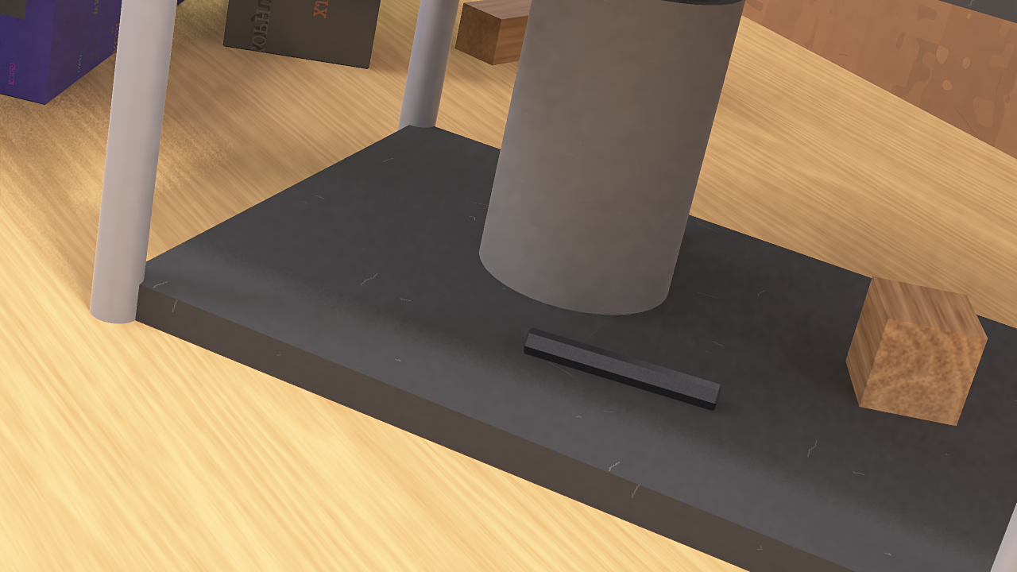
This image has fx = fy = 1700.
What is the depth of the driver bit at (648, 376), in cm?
54.4
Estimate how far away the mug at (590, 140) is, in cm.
58.9
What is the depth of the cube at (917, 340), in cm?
60.2
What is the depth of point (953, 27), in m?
1.029
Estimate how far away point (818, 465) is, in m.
0.524
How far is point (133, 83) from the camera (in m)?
0.510
